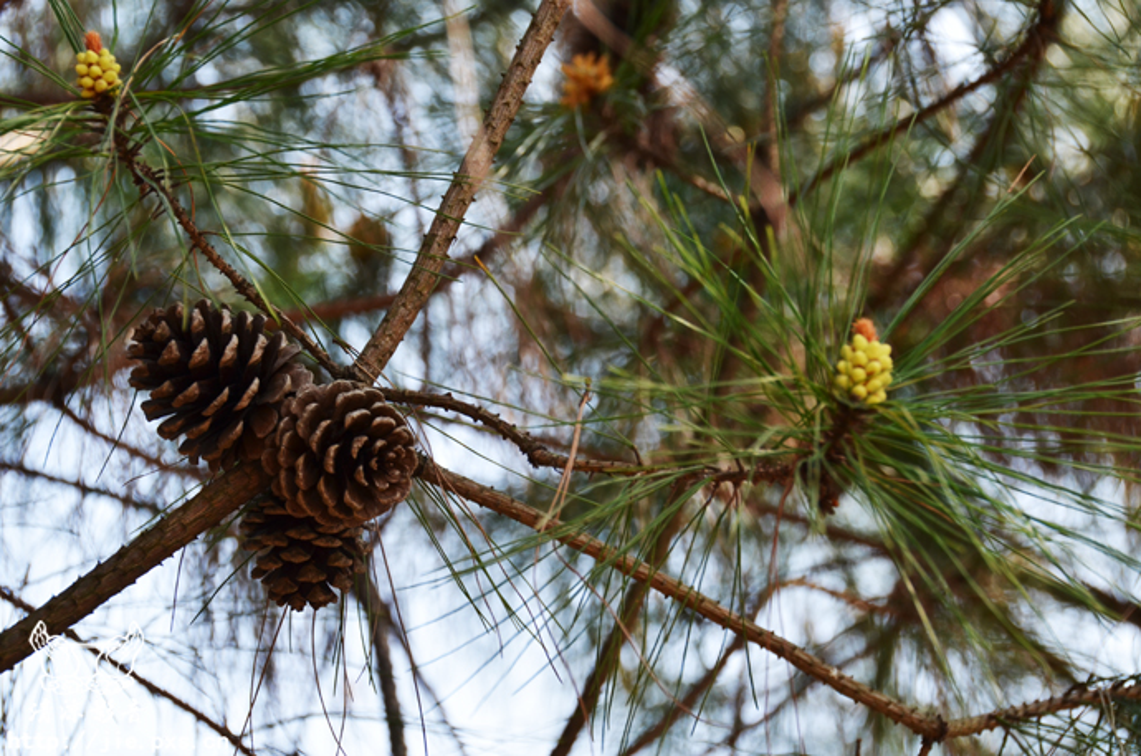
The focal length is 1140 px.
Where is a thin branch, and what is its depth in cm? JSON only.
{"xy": [680, 594], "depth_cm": 43.5}
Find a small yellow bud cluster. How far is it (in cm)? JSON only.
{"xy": [864, 366], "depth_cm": 38.2}
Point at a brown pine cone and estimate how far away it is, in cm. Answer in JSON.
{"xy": [214, 379], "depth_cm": 38.9}
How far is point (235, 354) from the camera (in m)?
0.39
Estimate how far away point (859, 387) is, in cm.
37.9
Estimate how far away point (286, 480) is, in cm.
38.0
